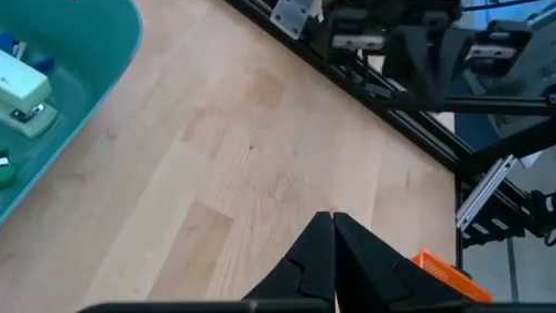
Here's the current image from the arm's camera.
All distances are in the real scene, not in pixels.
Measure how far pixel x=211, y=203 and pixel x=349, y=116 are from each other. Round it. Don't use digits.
Eleven inches.

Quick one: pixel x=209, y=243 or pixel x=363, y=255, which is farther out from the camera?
Pixel x=209, y=243.

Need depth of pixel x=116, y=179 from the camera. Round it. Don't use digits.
Thirteen inches.

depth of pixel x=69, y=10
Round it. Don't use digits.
Twelve inches.

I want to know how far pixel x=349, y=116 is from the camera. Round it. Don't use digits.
Twenty-two inches.

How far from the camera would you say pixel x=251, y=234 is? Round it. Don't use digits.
Fifteen inches.

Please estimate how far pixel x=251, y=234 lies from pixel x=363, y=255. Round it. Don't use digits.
Thirteen inches.

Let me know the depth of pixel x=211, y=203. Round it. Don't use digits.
Fifteen inches.

